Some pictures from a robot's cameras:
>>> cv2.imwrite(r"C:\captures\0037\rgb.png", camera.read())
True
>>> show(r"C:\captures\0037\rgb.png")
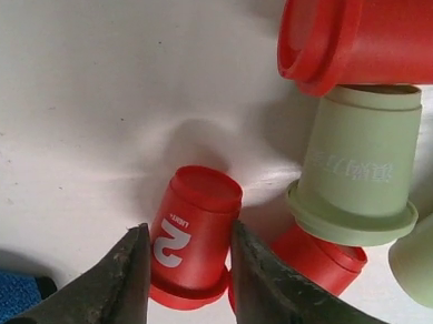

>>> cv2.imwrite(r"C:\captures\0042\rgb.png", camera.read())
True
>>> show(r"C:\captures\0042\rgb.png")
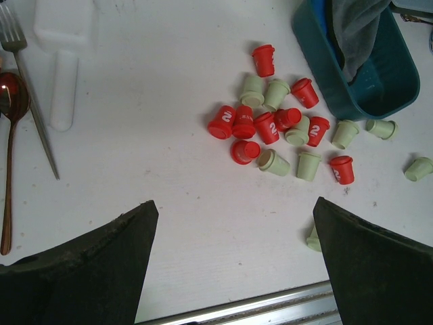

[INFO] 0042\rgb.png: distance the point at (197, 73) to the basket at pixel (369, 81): 0.337 m.
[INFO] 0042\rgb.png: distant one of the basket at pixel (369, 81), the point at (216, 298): The basket at pixel (369, 81).
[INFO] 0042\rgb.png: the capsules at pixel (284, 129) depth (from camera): 0.421 m.
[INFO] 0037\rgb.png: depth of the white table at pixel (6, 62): 0.145 m.
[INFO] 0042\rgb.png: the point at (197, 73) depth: 0.402 m.
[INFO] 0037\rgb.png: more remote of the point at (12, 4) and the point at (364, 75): The point at (12, 4).
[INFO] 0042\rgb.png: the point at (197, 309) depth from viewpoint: 0.367 m.
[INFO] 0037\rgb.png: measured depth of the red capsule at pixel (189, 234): 0.139 m.
